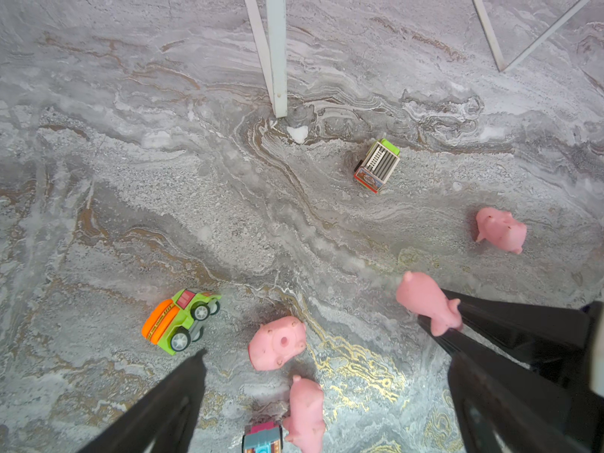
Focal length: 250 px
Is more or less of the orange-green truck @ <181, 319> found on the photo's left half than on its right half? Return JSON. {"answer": "more"}
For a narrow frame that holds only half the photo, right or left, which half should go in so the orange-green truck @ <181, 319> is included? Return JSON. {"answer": "left"}
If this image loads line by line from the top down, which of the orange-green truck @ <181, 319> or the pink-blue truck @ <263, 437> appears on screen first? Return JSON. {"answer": "the orange-green truck"}
